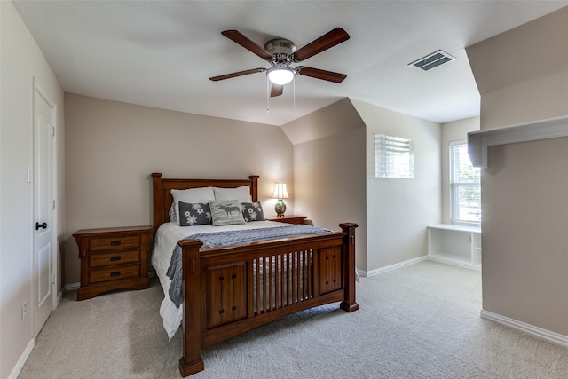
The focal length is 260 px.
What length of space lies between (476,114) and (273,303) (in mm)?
4321

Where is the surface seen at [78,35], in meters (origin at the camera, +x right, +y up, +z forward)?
(-1.61, 1.21, 2.07)

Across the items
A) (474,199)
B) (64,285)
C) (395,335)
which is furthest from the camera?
(474,199)

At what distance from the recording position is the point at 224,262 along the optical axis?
199 centimetres

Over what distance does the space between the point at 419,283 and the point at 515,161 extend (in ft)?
6.01

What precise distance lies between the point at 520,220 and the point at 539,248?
10.1 inches

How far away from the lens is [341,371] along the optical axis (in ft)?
5.84

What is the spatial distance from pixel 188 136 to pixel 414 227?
12.8 ft

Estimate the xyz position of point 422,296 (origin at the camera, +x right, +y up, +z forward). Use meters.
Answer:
(1.58, -1.22, 3.03)

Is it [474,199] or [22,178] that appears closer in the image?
[22,178]

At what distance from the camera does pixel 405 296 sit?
9.86 ft

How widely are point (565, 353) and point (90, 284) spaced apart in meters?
4.43

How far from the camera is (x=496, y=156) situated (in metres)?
2.46

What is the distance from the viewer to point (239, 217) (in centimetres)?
360

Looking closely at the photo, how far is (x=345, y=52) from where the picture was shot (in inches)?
92.0

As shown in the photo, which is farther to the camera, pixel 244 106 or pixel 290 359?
pixel 244 106

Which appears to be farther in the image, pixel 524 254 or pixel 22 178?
pixel 524 254

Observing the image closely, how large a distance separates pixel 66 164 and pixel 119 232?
1113 millimetres

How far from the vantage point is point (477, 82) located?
7.89ft

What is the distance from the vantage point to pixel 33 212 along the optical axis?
6.90 ft

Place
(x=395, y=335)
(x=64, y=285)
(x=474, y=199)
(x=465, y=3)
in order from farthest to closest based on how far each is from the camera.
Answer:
1. (x=474, y=199)
2. (x=64, y=285)
3. (x=395, y=335)
4. (x=465, y=3)

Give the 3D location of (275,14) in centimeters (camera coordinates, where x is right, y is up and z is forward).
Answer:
(-6, 120, 181)

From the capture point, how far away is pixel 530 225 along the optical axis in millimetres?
2268
